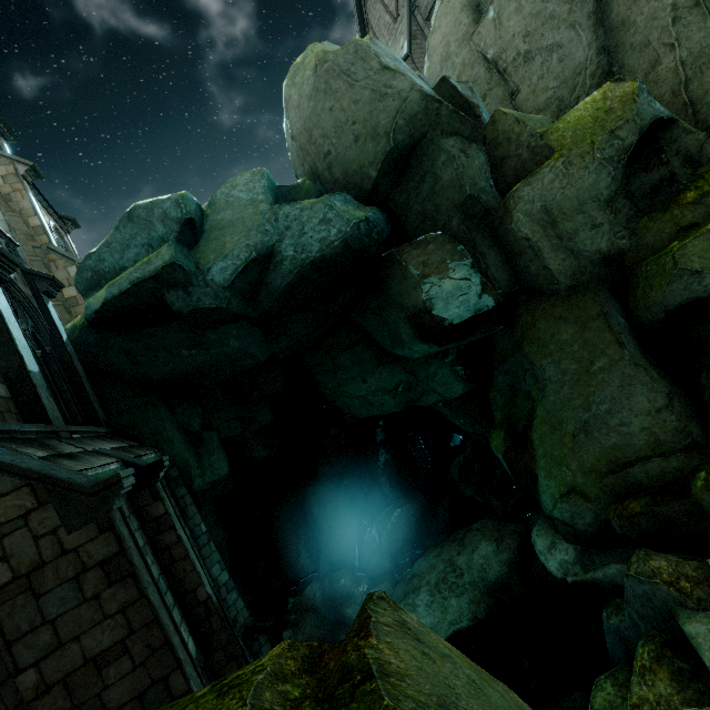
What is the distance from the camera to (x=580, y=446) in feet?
27.1

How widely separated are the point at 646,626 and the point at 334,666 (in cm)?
721

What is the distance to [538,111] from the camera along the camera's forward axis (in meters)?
11.6

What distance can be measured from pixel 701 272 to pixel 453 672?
8122 mm

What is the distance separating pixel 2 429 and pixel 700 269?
12.4 metres

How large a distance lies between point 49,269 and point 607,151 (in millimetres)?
19363

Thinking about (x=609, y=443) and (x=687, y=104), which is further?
(x=687, y=104)

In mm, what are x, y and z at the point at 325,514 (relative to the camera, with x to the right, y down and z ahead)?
(-1721, 9319, 20781)

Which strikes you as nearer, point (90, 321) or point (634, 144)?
point (634, 144)

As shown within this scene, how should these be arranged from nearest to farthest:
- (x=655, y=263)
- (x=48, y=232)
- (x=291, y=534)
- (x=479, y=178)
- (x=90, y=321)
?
(x=655, y=263) → (x=479, y=178) → (x=90, y=321) → (x=48, y=232) → (x=291, y=534)

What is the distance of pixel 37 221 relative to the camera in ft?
48.6

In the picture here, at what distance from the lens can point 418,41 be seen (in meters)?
24.7

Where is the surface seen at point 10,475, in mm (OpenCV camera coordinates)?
(-4332, 1514, 4465)

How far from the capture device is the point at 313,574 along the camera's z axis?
2036 cm

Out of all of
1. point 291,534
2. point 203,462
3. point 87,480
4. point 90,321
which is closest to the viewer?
point 87,480

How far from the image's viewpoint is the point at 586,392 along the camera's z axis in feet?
26.9

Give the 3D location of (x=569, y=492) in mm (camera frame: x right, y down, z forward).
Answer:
(4970, 3172, 8219)

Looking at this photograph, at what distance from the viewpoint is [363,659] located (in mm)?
2221

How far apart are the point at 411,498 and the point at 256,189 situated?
1940 cm

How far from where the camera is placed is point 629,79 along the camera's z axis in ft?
26.9

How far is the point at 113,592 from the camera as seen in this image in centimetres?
457

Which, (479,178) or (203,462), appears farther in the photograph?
(203,462)

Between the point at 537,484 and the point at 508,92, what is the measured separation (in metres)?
13.0
